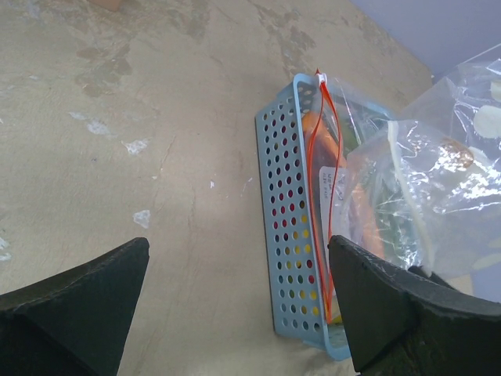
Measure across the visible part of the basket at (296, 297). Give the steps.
Real size ~ 26.8 cm
Opposite edges: (281, 91), (312, 345)
Size in pixels = sqrt((312 - 281)**2 + (345 - 91)**2) = 256 px
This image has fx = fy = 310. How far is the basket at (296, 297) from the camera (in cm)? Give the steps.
Distance = focal length * real size / size in pixels = 310 * 26.8 / 256 = 32.5 cm
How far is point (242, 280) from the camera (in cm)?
33.1
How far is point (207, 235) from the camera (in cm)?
31.7
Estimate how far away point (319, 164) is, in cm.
33.6
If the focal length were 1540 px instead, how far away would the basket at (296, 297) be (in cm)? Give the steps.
Distance = focal length * real size / size in pixels = 1540 * 26.8 / 256 = 161.2 cm
